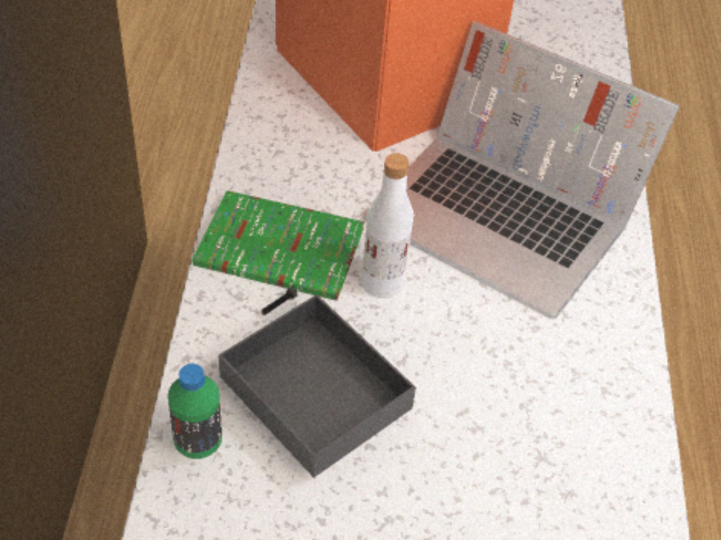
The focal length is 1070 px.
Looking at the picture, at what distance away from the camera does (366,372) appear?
4.637ft

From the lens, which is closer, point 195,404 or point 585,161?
point 195,404

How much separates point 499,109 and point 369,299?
36.6 cm

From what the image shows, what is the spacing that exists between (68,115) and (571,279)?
95.6 cm

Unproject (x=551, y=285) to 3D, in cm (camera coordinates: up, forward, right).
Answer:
(-2.1, 152.1, 26.2)

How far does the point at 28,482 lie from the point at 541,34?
121.1 centimetres

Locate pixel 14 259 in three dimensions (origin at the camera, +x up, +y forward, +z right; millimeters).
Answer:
(18, 1699, -560)

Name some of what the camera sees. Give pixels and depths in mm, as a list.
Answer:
- tray [316,384]: 1395 mm
- book [279,245]: 1538 mm
- bottle [388,233]: 1403 mm

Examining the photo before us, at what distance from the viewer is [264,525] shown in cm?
126.0

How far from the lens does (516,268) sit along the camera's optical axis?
5.047 ft

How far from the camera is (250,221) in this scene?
1566mm

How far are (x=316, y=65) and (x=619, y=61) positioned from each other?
1.717 feet

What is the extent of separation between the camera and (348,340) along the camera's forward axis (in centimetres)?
142.4

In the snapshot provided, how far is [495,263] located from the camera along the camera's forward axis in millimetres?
1541

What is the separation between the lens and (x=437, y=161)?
1.674 metres

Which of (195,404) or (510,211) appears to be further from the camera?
(510,211)

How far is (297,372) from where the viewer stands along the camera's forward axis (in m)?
1.406
